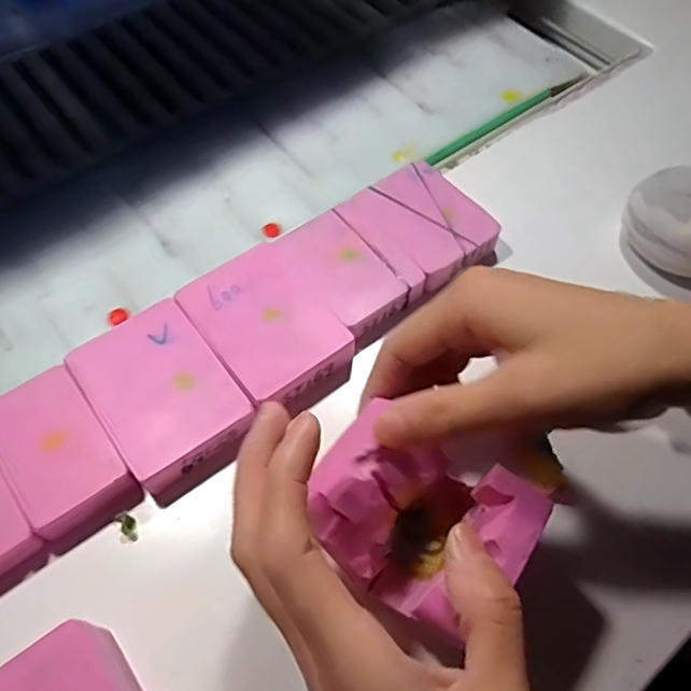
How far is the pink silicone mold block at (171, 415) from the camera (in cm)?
28.2
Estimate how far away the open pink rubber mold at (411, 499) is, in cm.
22.4
